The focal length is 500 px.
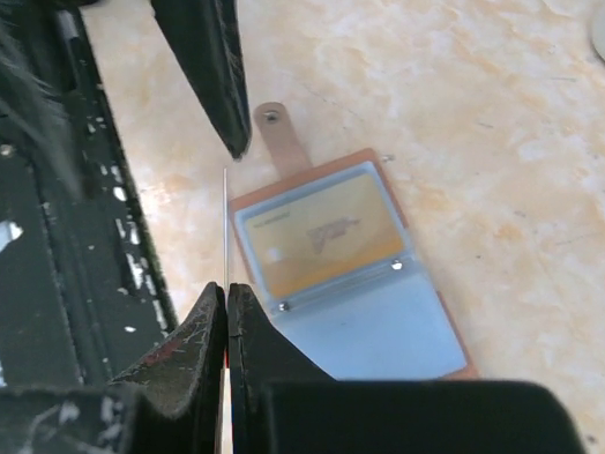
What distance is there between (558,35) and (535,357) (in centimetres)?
20.9

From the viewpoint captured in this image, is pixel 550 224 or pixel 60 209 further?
pixel 60 209

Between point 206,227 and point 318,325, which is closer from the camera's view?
point 318,325

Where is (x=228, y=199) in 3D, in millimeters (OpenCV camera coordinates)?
(-51, -19, 335)

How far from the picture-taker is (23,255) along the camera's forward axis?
0.329 meters

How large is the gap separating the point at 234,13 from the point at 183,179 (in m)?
0.208

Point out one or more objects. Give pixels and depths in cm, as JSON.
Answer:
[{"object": "thin dark credit card", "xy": [225, 214], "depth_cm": 33.1}, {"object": "tan-yellow credit card", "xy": [320, 232], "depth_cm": 31.3}, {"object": "card holder", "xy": [366, 290], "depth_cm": 30.1}]

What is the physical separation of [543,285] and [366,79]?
0.171 meters

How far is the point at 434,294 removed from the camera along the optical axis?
0.975 ft

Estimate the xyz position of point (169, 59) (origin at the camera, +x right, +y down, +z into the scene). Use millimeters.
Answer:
(-102, -127, 368)

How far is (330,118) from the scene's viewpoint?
34.4 centimetres

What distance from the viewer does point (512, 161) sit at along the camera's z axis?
326mm

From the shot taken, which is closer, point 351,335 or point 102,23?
point 351,335

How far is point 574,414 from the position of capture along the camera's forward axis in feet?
0.936

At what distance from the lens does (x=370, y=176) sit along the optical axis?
12.62 inches

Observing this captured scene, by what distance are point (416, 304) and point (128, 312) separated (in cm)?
18.0

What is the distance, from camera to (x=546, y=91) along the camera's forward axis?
0.336 metres

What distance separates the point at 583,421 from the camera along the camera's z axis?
28.4cm
